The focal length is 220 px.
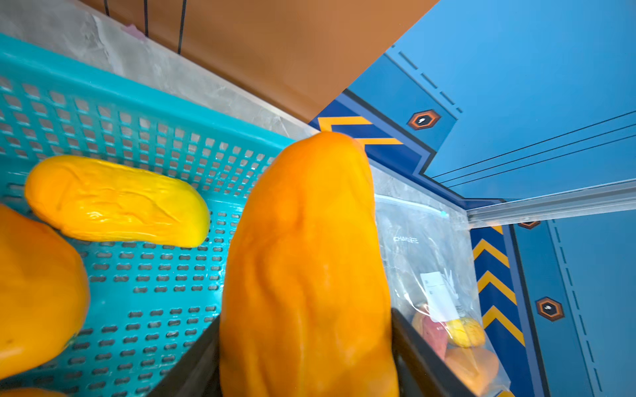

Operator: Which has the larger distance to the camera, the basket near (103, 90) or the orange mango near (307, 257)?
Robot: basket
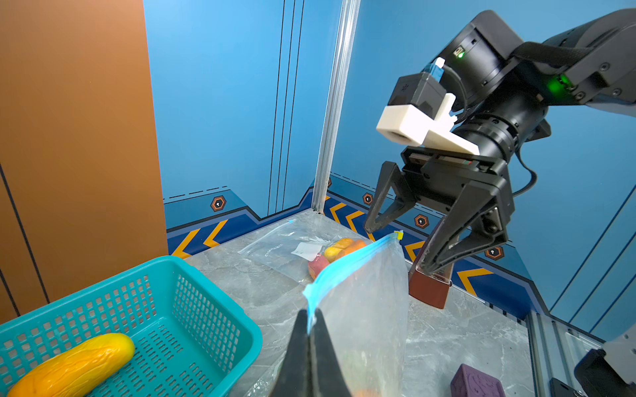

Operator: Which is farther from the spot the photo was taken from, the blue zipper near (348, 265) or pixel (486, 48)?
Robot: pixel (486, 48)
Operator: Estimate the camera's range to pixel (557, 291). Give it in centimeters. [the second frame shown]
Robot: 56
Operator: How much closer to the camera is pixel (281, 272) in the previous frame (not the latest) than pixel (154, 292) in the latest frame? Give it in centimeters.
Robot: 33
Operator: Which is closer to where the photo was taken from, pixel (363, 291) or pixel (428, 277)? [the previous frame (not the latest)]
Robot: pixel (363, 291)
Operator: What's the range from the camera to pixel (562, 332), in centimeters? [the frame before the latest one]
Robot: 48
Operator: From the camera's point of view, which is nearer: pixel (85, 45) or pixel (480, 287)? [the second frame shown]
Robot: pixel (85, 45)
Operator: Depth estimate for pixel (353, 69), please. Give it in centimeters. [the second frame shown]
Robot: 79
